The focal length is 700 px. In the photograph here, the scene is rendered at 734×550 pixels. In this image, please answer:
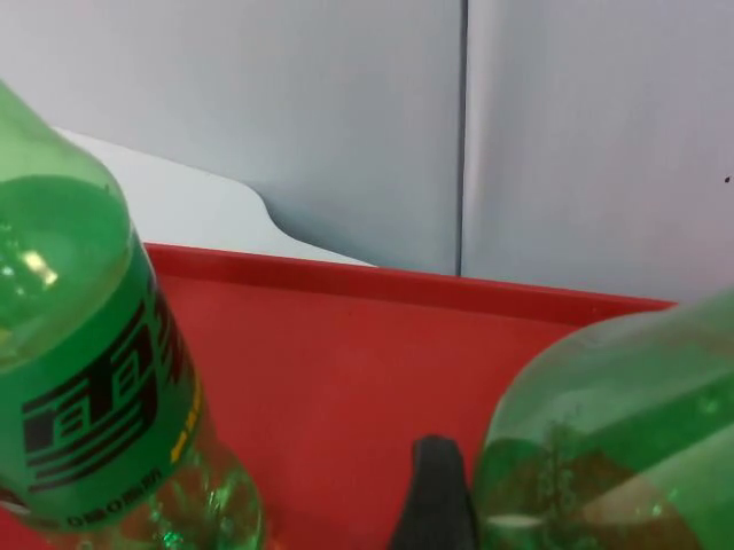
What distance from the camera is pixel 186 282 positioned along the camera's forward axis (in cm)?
36.9

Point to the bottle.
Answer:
[619,448]

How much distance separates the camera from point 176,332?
0.578ft

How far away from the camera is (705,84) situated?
24.3 centimetres

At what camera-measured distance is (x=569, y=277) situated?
339 millimetres

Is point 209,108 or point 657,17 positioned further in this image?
point 209,108

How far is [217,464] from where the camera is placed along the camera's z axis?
22.0 cm

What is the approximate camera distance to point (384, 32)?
0.964 feet

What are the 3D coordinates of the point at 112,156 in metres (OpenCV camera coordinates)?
(-0.166, -0.091, 0.462)

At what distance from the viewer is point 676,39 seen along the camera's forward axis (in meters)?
0.24

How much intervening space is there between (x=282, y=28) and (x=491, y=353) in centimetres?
17.8

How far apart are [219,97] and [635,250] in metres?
0.23

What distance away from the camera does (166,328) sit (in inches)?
6.58

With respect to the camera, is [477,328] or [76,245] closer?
[76,245]

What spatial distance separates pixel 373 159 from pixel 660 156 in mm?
135

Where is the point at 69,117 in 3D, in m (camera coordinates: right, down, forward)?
(-0.194, -0.117, 0.462)

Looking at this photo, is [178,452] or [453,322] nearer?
[178,452]

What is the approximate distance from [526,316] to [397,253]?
8.7cm
